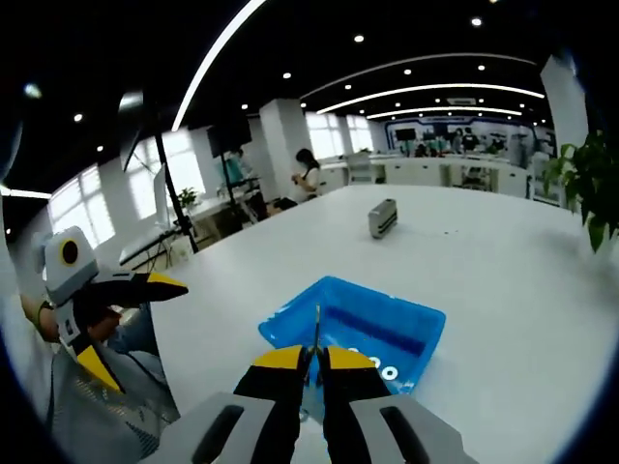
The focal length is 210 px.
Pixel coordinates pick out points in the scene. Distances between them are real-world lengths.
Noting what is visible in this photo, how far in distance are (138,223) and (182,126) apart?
7.332 ft

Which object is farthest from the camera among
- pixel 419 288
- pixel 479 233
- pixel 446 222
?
pixel 446 222

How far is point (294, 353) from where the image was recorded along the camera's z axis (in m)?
0.091

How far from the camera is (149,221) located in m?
3.076

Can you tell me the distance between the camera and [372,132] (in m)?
5.928

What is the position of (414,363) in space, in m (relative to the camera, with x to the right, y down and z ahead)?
(0.109, 0.124, 0.173)

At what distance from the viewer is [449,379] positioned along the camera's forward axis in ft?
0.463

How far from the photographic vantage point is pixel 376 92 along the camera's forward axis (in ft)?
12.054

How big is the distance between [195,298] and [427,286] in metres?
0.449

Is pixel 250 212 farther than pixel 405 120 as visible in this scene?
No

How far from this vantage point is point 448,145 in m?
3.853

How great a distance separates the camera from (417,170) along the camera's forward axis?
219.4 centimetres

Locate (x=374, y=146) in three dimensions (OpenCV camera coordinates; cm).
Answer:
(210.1, -340.3, 602.8)

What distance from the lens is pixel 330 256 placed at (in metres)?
0.437

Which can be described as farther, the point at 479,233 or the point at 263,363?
the point at 479,233

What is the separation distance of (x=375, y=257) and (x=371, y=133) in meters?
7.029

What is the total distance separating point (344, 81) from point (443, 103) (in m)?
3.062
